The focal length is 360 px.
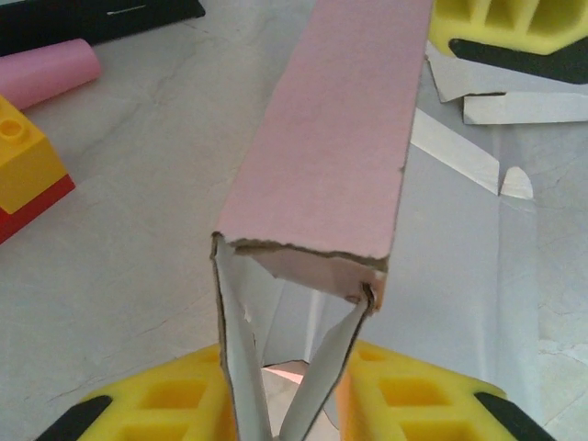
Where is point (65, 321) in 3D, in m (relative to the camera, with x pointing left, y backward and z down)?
(0.112, -0.180, 0.050)

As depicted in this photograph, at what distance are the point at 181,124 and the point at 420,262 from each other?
18.9cm

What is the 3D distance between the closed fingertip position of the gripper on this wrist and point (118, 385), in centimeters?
4.2

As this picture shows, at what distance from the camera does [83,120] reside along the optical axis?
0.211 m

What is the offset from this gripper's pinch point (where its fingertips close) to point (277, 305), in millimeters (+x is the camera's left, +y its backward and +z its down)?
(8, -122, 15)

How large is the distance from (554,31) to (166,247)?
189 millimetres

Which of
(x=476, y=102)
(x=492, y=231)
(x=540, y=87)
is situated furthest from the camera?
(x=540, y=87)

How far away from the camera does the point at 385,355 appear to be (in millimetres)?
79

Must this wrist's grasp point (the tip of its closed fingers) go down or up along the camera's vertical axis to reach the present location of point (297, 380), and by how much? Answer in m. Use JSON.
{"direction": "down", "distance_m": 0.056}

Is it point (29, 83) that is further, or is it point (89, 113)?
point (89, 113)

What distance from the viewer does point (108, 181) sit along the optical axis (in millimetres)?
206

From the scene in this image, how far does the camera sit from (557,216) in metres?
0.321

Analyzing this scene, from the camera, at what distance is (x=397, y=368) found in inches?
2.85

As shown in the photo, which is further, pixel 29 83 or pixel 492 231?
pixel 492 231

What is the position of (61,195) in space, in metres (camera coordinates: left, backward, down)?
(0.123, -0.193, -0.014)

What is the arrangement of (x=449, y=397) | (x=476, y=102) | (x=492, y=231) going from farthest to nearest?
(x=476, y=102) > (x=492, y=231) > (x=449, y=397)

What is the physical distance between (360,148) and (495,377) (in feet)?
0.868

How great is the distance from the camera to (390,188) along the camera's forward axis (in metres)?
0.053

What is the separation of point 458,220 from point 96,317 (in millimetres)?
257

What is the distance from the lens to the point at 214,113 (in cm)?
24.0

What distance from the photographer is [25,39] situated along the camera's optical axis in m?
0.191

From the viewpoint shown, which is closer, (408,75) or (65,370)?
(408,75)

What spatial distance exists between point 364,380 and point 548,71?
94 millimetres

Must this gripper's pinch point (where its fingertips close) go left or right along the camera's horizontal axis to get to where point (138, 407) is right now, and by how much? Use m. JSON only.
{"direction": "left", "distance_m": 0.027}

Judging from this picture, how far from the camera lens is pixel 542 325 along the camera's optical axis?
27.9 centimetres

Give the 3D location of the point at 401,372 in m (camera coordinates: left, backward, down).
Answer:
(-0.022, -0.071, 0.030)
